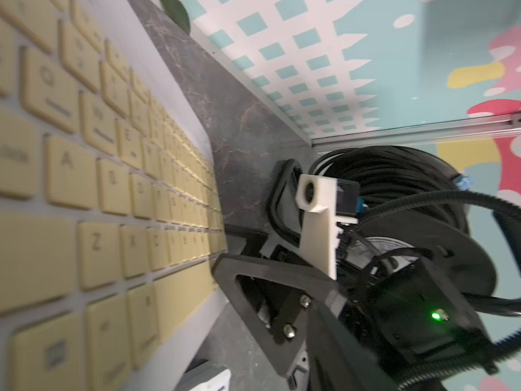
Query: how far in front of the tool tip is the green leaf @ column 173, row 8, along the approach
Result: 24.9 cm.
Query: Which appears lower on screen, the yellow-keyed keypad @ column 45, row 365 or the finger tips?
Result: The yellow-keyed keypad @ column 45, row 365.
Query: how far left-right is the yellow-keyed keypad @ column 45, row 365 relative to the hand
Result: Left: 3.8 cm.
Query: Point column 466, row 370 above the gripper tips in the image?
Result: No.
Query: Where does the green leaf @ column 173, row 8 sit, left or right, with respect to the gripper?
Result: Left.
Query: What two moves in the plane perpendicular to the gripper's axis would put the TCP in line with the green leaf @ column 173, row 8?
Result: Left: 5.5 cm; up: 11.0 cm.
